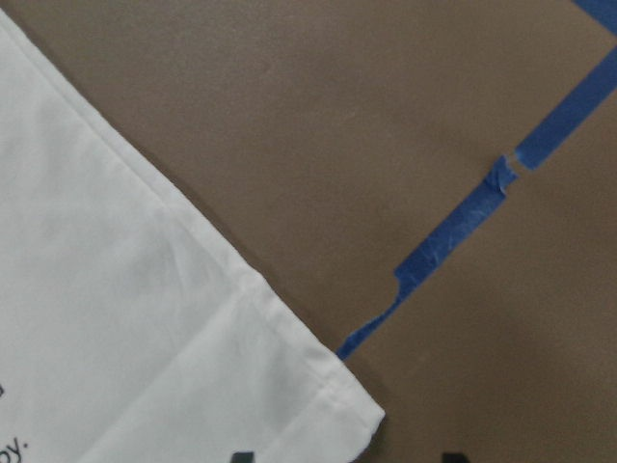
Tell me the distance from the viewpoint to the surface at (41, 413). Report lengths in centimetres.
=> The camera is 17.4 centimetres from the surface at (41, 413).
The surface at (92, 32) and the surface at (425, 307): which one is nearer to the camera?
=> It's the surface at (425, 307).
What's the camera's distance to the surface at (31, 98), in centimetres?
=> I'd say 18.6 centimetres.
